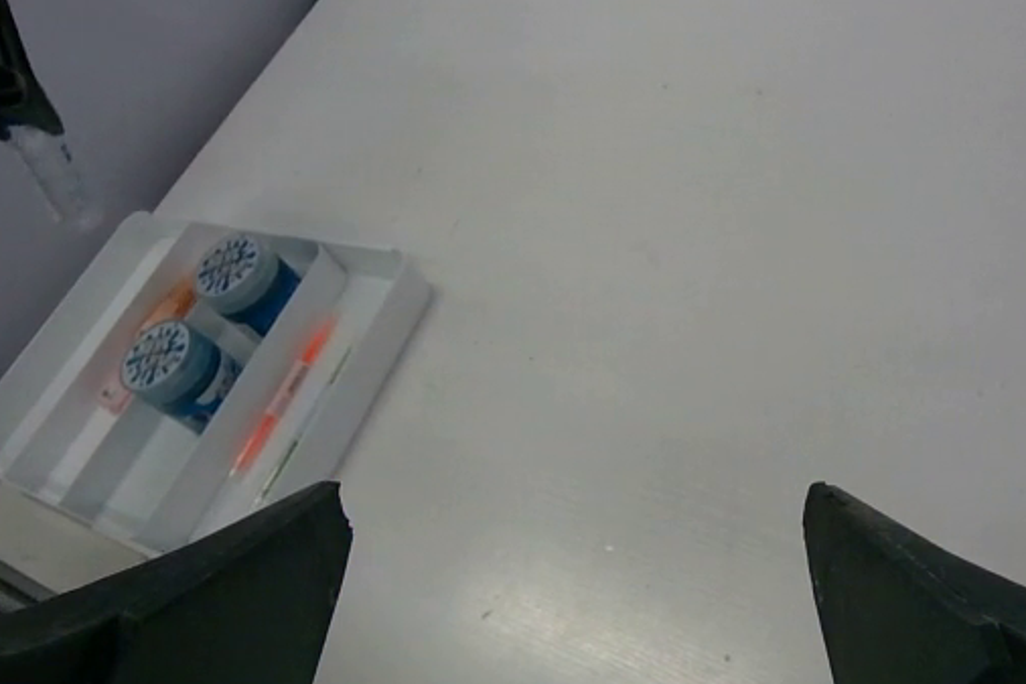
[request] Estimate the small blue-capped bottle at (177,370)'s real width, not how big it looks in the image. Roughly is fine.
[reply] 8 cm
[request] Depth to the small blue-capped bottle at (177,370), please. Roughly is fine.
[reply] That's 56 cm.
